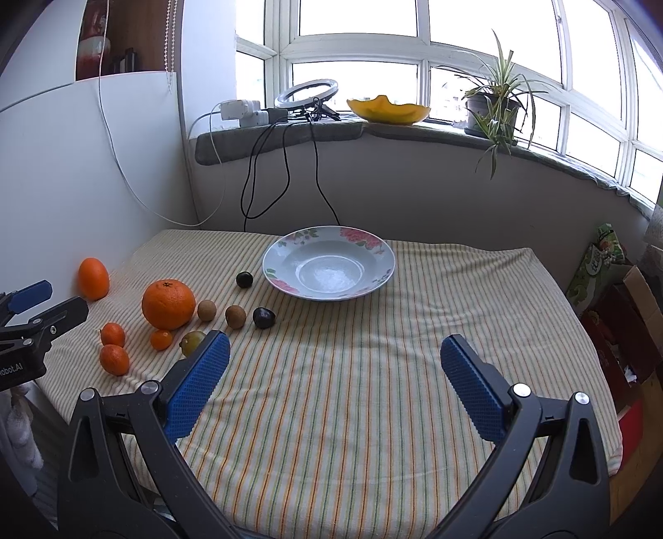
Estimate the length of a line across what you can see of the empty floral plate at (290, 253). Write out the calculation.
Physical span: about 17.9 cm
Edge pixels: (262, 263), (396, 263)
Span in the image = 396 - 262 = 134 px
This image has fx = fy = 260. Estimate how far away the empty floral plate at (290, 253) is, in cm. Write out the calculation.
Depth = focal length * physical span / span in the image = 260 * 17.9 / 134 = 34.7 cm
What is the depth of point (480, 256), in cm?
38.5
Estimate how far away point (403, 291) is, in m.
0.332
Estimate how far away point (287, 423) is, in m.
0.184
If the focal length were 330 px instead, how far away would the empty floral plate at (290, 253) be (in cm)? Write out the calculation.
Depth = focal length * physical span / span in the image = 330 * 17.9 / 134 = 44.1 cm
